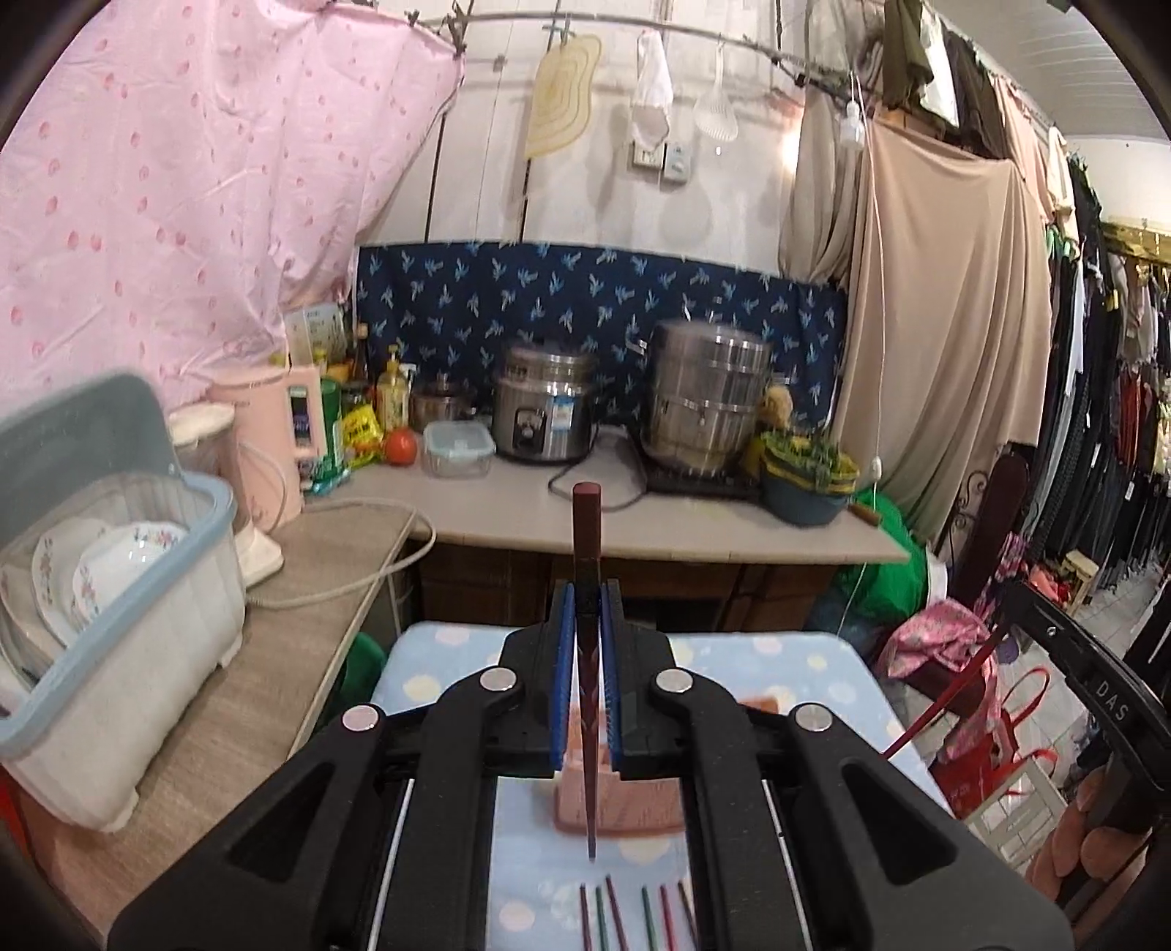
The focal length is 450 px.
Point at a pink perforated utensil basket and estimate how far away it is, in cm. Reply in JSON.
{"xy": [637, 801], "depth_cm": 29.7}
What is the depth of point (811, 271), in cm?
116.2
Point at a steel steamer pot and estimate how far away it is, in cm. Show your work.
Location: (706, 395)
Opposite edges: (682, 472), (704, 323)
Span in the image = √((704 − 682)² + (472 − 323)²) = 151 px
Actual span ≈ 32.9 cm
Distance = focal length × actual span ÷ span in the image = 450 × 32.9 ÷ 151 = 98.0 cm
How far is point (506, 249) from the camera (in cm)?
108.9
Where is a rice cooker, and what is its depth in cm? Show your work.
Location: (541, 409)
Opposite edges: (541, 464), (548, 348)
Span in the image = √((548 − 541)² + (464 − 348)²) = 116 px
Actual span ≈ 25.9 cm
Distance = focal length × actual span ÷ span in the image = 450 × 25.9 ÷ 116 = 100.5 cm
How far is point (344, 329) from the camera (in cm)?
110.8
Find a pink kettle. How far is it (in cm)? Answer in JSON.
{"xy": [278, 432], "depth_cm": 57.9}
